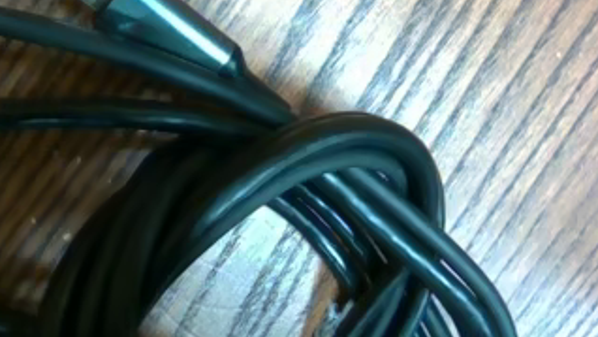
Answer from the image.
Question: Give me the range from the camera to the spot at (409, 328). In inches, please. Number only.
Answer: 5.3

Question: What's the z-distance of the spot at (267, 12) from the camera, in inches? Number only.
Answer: 4.5

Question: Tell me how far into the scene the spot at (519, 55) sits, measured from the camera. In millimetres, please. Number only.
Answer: 141

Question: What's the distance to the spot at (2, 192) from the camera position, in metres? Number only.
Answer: 0.103

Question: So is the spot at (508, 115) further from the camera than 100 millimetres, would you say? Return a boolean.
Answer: true

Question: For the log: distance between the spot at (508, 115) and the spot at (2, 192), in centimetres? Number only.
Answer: 10.9

